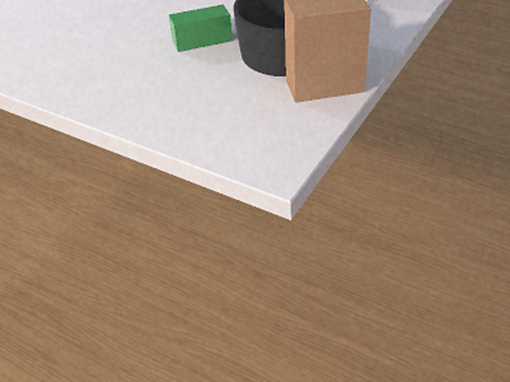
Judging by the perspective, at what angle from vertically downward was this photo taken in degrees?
approximately 46 degrees
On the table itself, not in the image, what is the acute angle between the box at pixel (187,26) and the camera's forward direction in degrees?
approximately 74 degrees
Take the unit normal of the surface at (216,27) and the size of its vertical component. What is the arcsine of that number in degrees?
approximately 0 degrees
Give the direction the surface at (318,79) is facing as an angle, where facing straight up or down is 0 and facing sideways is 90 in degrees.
approximately 90 degrees
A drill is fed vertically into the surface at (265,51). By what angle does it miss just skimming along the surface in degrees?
approximately 5 degrees
